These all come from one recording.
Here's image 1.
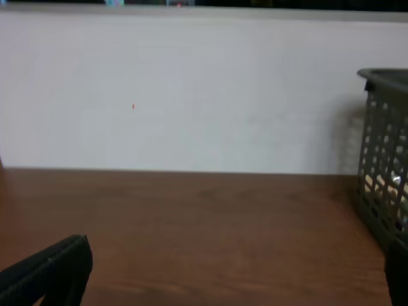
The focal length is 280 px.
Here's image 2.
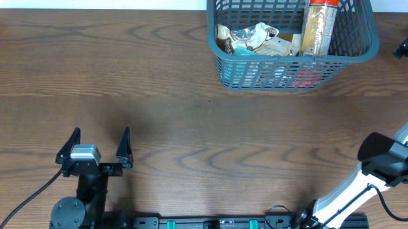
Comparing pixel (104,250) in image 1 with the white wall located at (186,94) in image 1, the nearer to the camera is pixel (104,250) in image 1.
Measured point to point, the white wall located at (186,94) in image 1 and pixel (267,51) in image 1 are 0.20 m apart.
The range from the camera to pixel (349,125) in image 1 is 0.64 m.
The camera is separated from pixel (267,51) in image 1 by 0.58 m.
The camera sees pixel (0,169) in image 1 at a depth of 0.73 m.
